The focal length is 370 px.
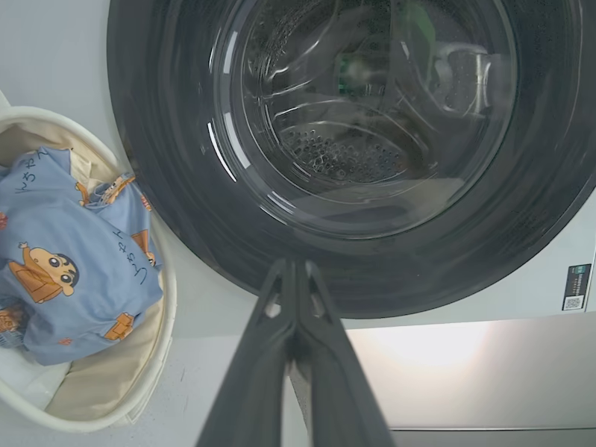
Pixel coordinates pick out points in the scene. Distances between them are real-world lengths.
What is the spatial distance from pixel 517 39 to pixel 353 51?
0.159 meters

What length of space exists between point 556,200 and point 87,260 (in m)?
0.452

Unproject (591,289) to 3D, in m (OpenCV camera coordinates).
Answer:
(0.353, 0.079, 0.426)

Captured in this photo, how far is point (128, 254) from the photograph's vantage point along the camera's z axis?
1.207ft

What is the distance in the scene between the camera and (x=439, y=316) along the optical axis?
0.451 m

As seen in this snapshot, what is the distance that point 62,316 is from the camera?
30.4 centimetres

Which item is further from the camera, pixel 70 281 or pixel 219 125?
pixel 219 125

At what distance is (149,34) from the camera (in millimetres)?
359

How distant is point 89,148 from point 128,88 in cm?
8.5

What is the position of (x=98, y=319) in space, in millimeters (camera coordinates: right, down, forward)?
(-177, 85, 328)

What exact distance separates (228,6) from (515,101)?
1.008 feet

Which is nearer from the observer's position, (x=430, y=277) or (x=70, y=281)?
(x=70, y=281)

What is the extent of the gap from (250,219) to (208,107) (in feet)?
0.452

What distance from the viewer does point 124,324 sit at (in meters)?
0.362

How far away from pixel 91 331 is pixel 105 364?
0.113 meters

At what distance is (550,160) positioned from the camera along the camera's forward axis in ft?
1.189

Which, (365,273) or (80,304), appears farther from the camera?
(365,273)

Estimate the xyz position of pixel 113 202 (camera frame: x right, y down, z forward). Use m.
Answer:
(-0.191, -0.021, 0.386)

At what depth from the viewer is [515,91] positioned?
363 millimetres

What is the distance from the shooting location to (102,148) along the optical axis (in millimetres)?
415

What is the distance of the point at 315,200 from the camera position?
47.0 centimetres
